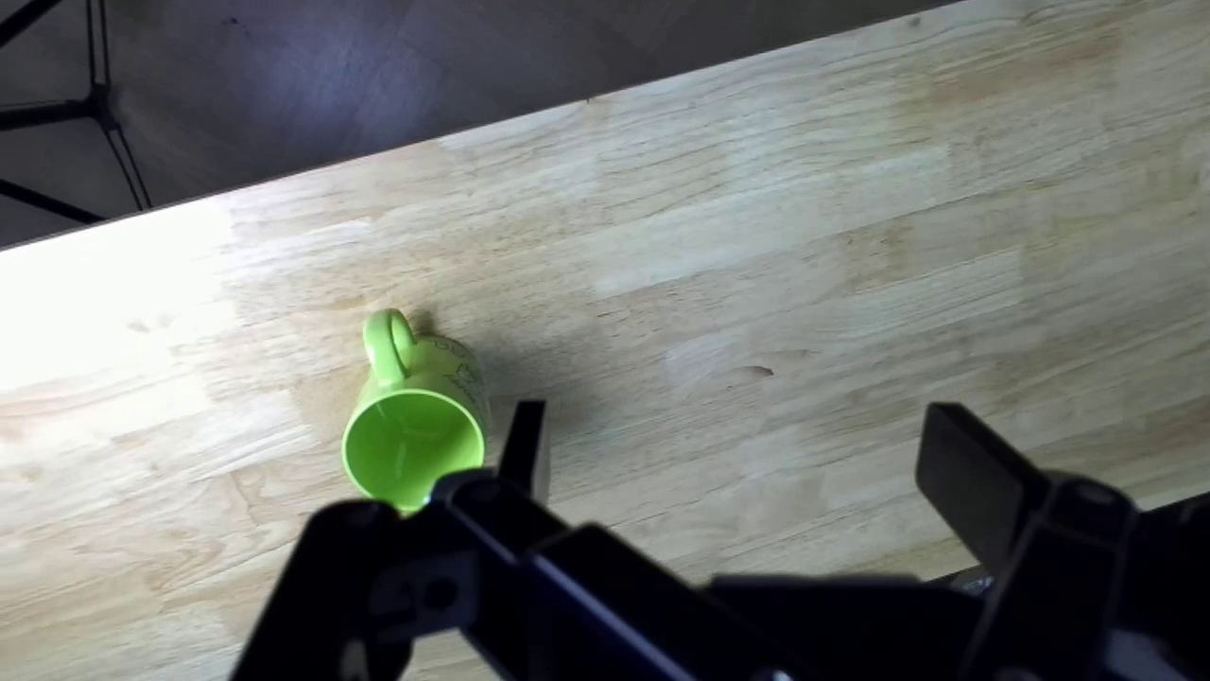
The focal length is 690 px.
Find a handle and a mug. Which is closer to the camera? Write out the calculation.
Handle: at (388, 337), depth ≈ 41.7 cm
Mug: at (418, 424), depth ≈ 51.6 cm
Comparison: 41.7 < 51.6
Answer: handle
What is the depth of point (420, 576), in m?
0.111
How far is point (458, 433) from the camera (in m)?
0.506
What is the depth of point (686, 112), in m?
0.472
